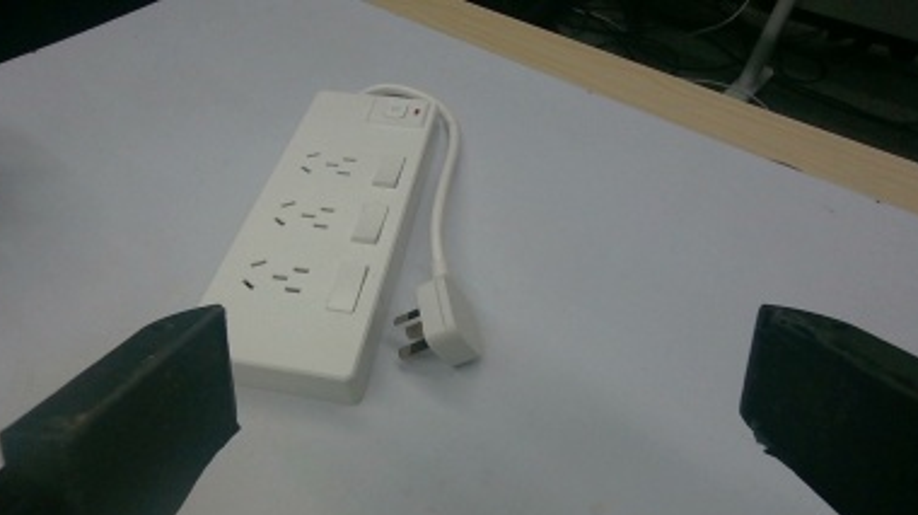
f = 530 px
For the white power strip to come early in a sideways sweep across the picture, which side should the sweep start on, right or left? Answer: left
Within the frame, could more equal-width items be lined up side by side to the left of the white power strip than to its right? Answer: no
